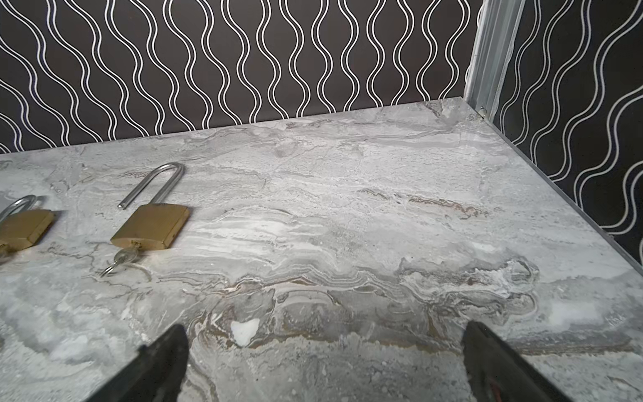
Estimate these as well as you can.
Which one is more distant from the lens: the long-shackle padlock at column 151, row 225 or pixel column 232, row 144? pixel column 232, row 144
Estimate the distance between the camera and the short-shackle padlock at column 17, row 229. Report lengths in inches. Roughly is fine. 12in
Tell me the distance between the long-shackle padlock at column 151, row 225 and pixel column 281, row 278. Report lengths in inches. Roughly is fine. 6in
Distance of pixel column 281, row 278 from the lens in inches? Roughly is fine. 9in
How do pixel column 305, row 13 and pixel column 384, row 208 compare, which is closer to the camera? pixel column 384, row 208
